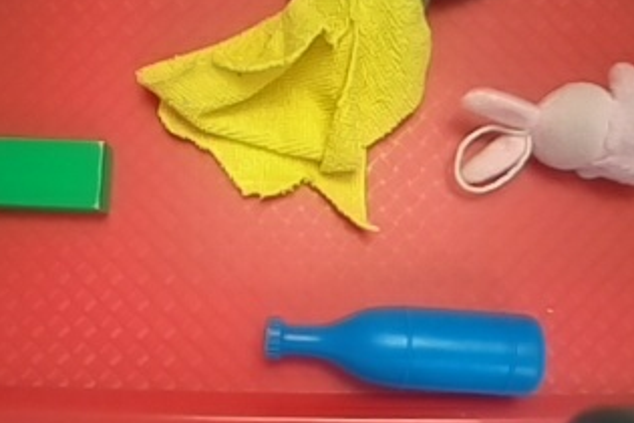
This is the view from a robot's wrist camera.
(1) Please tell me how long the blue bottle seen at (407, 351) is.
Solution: The length of the blue bottle seen at (407, 351) is about 110 mm.
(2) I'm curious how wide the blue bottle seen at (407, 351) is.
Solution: The width of the blue bottle seen at (407, 351) is 32 mm.
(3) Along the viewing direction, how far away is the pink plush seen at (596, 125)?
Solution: Looking through the camera, the pink plush seen at (596, 125) is about 258 mm away.
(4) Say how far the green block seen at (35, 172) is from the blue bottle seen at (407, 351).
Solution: The 3D distance between the green block seen at (35, 172) and the blue bottle seen at (407, 351) comes to 168 mm.
